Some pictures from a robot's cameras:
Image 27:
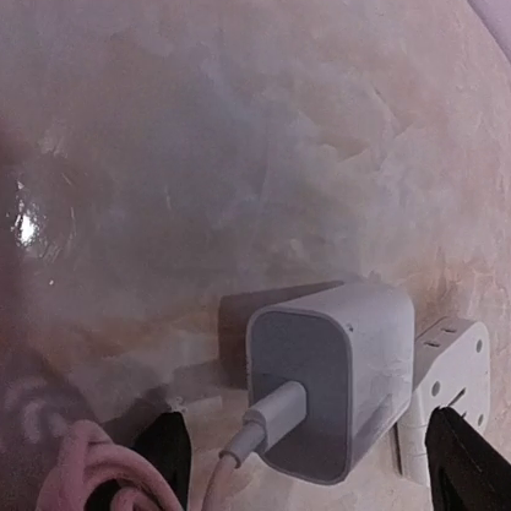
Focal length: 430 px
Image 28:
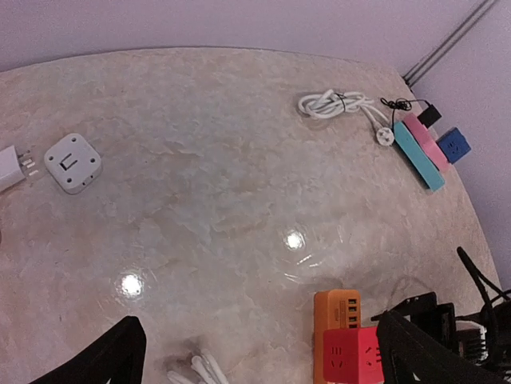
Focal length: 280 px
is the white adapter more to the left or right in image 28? Left.
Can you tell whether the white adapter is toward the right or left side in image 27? Right.
